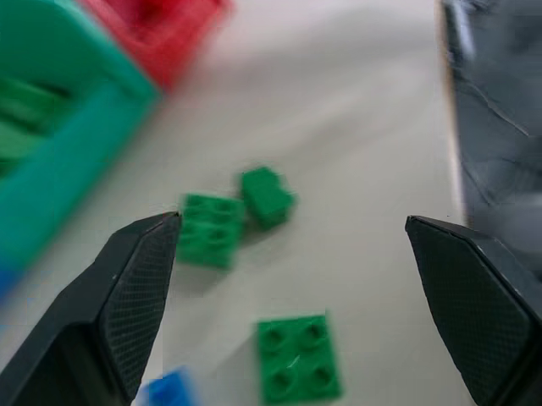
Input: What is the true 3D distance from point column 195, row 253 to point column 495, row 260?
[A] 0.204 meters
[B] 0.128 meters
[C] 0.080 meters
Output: [B] 0.128 meters
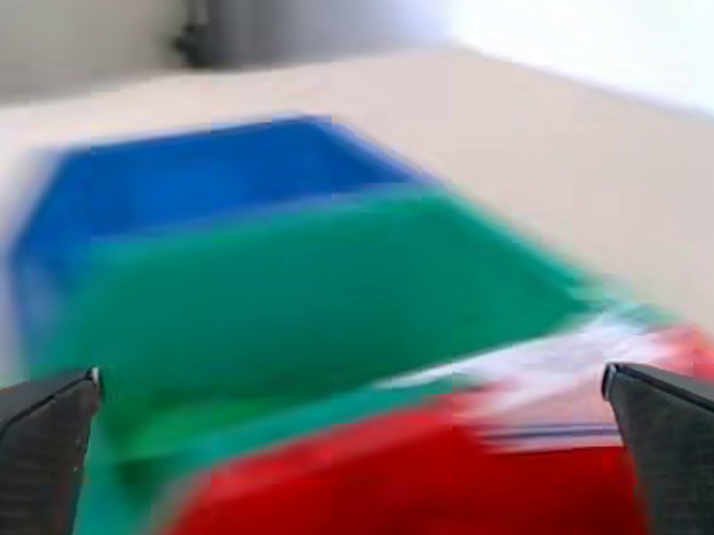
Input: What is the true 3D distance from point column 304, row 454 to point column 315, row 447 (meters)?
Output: 0.003 meters
